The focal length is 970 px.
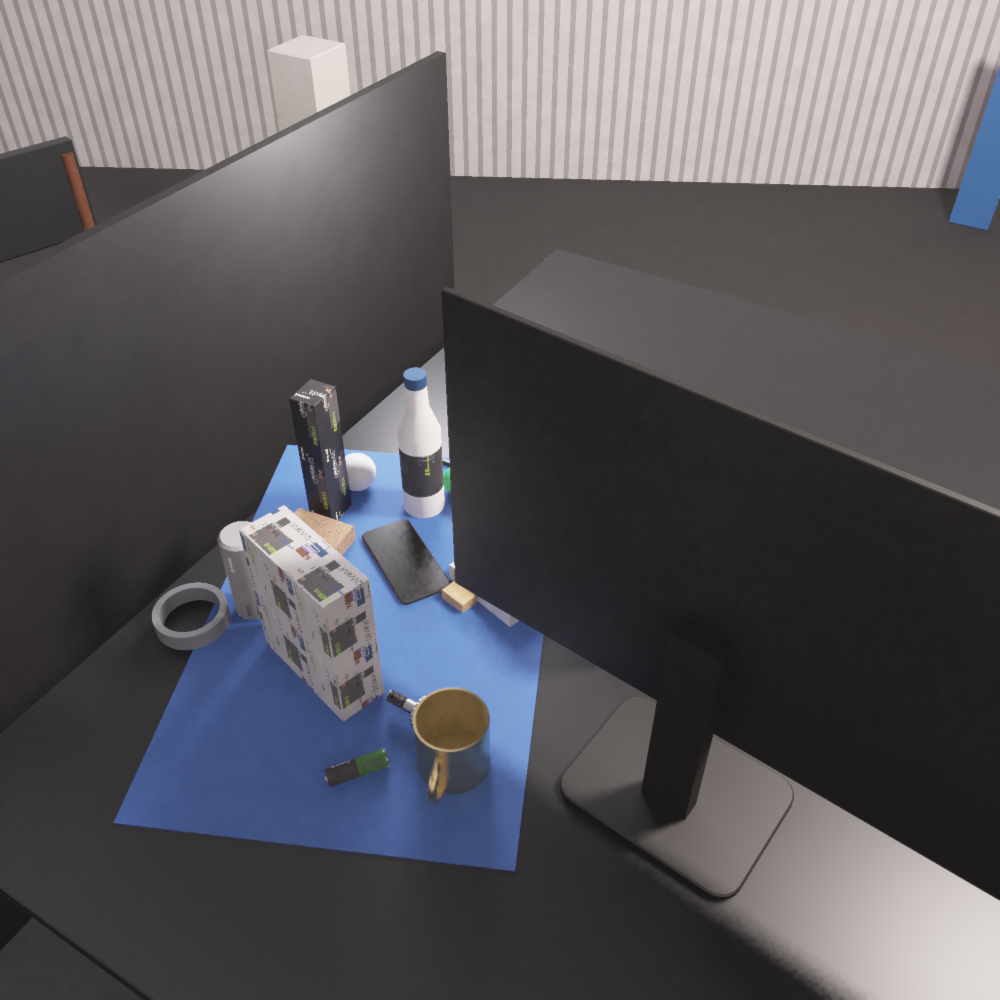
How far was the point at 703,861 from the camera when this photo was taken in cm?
101.2

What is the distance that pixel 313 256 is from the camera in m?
1.767

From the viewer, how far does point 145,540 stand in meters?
1.638

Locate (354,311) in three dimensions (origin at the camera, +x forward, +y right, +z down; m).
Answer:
(1.937, -0.289, -0.375)

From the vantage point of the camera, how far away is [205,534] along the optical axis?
1.771 metres

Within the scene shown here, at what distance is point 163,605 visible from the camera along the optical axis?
1260 mm

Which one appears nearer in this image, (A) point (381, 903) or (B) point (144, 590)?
(A) point (381, 903)

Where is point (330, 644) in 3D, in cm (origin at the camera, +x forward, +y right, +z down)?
(105.8, -18.4, 15.7)

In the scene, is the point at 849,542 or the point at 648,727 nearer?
the point at 849,542

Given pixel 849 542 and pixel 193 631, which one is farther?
pixel 193 631

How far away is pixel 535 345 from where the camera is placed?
837 mm

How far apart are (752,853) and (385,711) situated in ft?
1.448

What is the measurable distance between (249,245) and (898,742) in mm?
1257

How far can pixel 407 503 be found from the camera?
1.408 metres

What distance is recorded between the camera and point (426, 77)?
1878 millimetres

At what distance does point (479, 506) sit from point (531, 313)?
89.7 centimetres

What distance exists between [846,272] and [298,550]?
9.444ft
